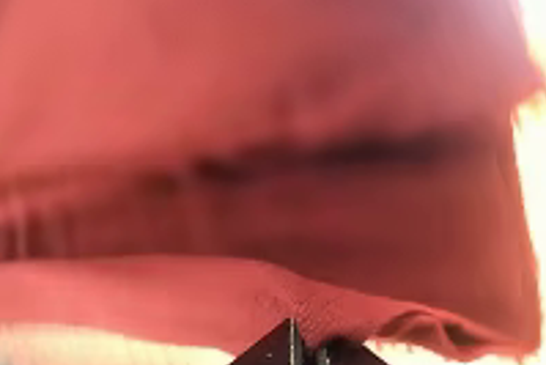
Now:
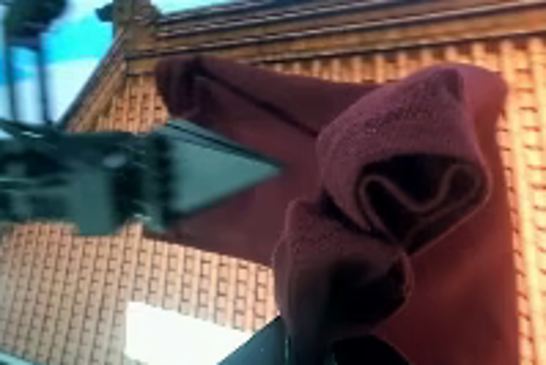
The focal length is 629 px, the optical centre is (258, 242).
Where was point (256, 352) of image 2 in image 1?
on the gripper
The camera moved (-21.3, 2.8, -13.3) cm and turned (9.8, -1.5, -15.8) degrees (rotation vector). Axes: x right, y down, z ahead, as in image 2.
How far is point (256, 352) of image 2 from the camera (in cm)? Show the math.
In image 1: it moves with the camera, so can't triangulate
Estimated depth ≈ 13.9 cm
